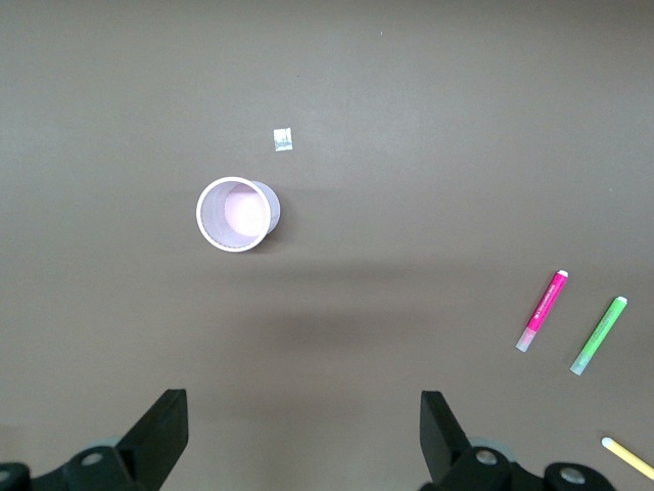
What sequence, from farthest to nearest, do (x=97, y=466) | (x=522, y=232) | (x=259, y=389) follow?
(x=259, y=389) → (x=522, y=232) → (x=97, y=466)

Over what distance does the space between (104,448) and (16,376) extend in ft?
2.257

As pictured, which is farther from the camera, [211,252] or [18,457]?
[18,457]

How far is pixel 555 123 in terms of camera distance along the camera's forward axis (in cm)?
54.0

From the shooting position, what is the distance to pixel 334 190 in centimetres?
56.4

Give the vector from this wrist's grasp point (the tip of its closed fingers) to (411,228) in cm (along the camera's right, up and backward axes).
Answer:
(12.7, 9.3, -40.5)

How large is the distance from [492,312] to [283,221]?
13.22 inches

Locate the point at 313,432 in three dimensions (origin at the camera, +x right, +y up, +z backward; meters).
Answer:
(-0.027, -0.288, -0.625)

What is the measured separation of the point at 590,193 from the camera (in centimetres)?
55.5

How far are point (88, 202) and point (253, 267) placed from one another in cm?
26.0

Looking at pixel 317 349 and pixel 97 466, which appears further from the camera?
pixel 317 349

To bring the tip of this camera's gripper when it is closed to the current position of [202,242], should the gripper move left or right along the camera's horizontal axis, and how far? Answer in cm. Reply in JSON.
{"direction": "left", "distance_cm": 17.7}

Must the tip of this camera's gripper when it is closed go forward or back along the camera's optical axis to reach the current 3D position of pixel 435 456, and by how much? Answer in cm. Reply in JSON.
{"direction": "back", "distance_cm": 3.5}

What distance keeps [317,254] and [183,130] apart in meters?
0.258

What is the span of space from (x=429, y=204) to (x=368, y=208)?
0.087 meters

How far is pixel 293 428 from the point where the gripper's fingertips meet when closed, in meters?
0.513

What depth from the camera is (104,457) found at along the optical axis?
0.342 ft

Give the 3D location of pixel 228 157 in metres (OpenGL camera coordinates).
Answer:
(-0.144, 0.132, -0.560)

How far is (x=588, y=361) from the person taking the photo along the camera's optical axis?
58.6cm

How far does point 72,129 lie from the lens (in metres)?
0.559

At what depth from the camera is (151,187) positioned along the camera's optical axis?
570 mm

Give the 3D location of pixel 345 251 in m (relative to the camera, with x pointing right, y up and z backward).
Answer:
(0.023, -0.002, -0.577)

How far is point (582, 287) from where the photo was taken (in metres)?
0.577

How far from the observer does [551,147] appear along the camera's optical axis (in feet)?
1.791

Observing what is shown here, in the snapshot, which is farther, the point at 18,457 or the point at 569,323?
the point at 18,457

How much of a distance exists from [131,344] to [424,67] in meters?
0.592

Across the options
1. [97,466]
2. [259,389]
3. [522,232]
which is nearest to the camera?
[97,466]
